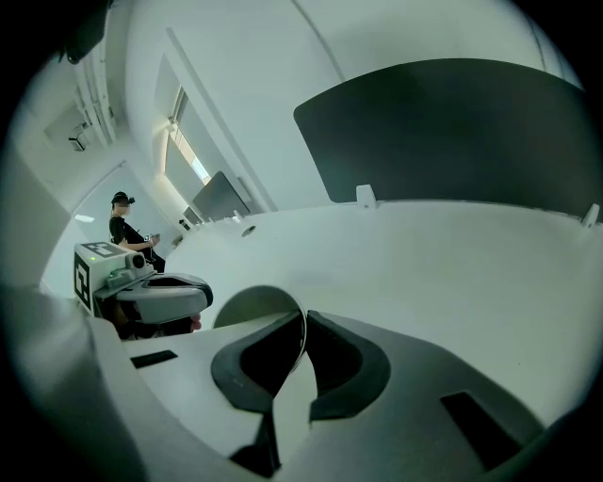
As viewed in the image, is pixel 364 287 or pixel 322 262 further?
pixel 322 262

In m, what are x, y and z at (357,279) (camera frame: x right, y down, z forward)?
(0.085, 0.057, 0.219)

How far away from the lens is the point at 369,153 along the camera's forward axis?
0.779 feet

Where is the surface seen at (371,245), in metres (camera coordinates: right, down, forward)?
(0.125, 0.003, 0.252)

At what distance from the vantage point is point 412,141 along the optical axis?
18.0 centimetres

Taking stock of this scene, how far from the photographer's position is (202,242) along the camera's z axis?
2.695 feet

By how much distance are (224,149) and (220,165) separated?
516 millimetres

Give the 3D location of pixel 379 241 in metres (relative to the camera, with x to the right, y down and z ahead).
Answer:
(0.140, -0.004, 0.250)

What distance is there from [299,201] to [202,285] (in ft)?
1.715

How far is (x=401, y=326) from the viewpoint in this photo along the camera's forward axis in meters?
0.143

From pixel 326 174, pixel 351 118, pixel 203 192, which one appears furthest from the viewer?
pixel 203 192

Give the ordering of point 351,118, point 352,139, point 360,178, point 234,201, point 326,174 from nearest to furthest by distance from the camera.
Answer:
1. point 351,118
2. point 352,139
3. point 360,178
4. point 326,174
5. point 234,201

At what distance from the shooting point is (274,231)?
1.499 feet

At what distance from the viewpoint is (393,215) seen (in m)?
0.277

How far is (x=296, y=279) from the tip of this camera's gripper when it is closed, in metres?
0.171

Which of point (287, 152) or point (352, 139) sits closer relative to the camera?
point (352, 139)

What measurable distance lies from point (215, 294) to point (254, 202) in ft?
1.634

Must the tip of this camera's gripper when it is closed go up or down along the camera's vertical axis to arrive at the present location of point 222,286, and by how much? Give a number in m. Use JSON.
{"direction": "down", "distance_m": 0.070}

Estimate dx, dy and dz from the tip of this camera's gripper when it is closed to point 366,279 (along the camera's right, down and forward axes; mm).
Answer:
(104, 3, 106)

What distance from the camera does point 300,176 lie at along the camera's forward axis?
493 millimetres

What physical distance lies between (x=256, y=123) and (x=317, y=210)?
14.97 inches

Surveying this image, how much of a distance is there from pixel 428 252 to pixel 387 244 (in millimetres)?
71

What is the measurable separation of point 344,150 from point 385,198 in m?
0.140

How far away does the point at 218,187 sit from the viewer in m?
0.618

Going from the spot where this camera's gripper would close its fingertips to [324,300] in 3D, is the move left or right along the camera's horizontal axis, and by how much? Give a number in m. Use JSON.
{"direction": "right", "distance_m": 0.039}

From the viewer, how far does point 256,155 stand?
50.4 centimetres

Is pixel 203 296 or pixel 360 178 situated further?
pixel 360 178
